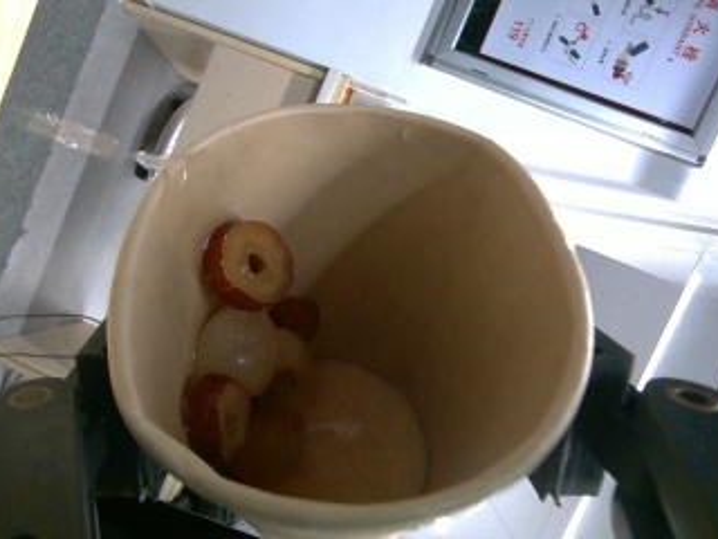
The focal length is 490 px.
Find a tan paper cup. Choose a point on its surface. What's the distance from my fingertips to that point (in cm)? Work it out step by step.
Where the fingertips would meet: at (326, 297), depth ≈ 11.2 cm
Tan paper cup: at (438, 275), depth ≈ 11.1 cm
Forward = object depth − fingertip depth = 11.1 − 11.2 = -0.1 cm
Right of the fingertips ≈ 2.6 cm
Down from the fingertips ≈ -0.5 cm
Total distance = √(forward² + right² + down²) = √((-0.1)² + 2.6² + (-0.5)²) = 2.6 cm
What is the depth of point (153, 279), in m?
0.08
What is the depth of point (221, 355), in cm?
10.7
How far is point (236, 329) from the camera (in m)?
0.11
